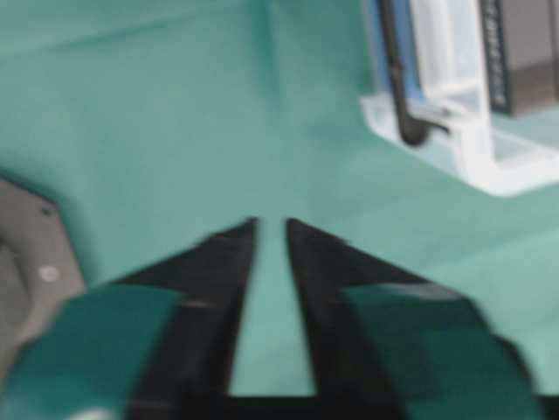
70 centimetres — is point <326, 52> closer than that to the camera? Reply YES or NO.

YES

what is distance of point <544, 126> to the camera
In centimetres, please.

Looks like 34.0 centimetres.

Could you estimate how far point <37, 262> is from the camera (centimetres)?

Roughly 39.7 centimetres.

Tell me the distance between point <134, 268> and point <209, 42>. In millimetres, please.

I get 178 millimetres.

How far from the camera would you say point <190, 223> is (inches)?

16.8 inches from the camera.

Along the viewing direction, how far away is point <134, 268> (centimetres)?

Point <134, 268> sits about 42.7 centimetres away.

